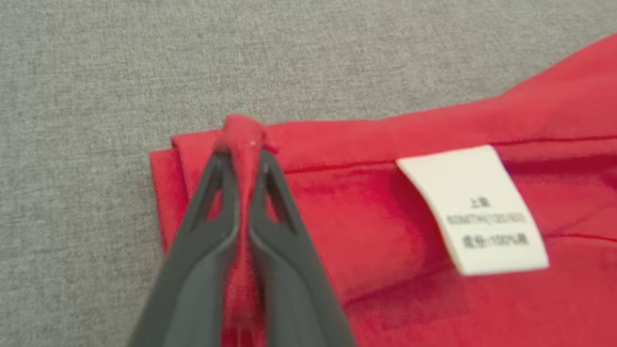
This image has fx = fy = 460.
**Give me the depth of the garment at pixel 614,268.**
15.5 cm

**Give me the depth of the spot at 494,325.**
13.6 cm

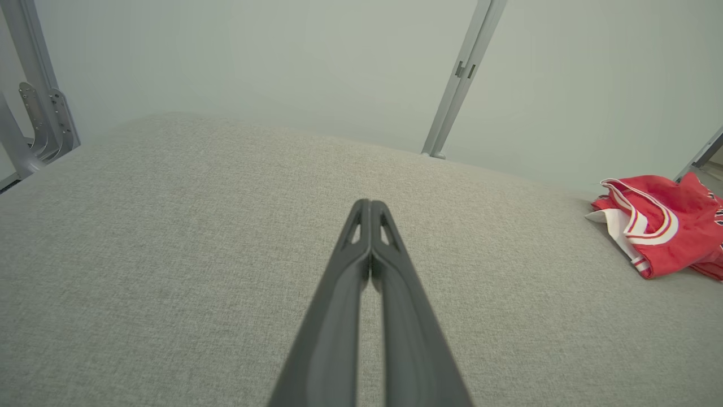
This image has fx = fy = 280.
**Give me the depth of the garment at pixel 661,232.**
34.8 cm

**Give me the depth of the spot at 576,229.**
37.6 cm

